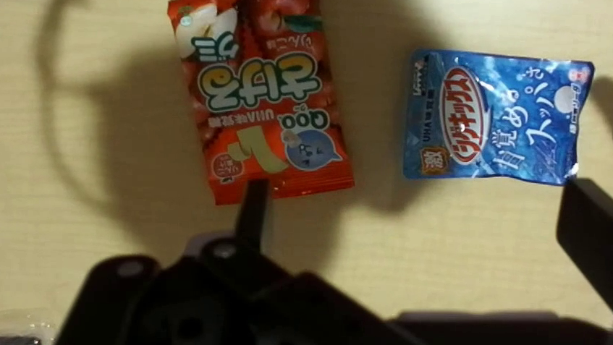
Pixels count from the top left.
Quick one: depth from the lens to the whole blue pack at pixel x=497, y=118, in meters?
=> 0.350 meters.
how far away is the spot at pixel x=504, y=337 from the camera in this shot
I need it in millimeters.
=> Somewhere near 93 millimeters.
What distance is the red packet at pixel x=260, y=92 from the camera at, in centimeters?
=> Looks like 34.4 centimeters.
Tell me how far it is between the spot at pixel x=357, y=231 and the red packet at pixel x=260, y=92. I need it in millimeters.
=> About 126 millimeters, straight-line.
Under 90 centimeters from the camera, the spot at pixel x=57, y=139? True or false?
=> True.
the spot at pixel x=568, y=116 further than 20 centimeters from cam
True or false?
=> True.
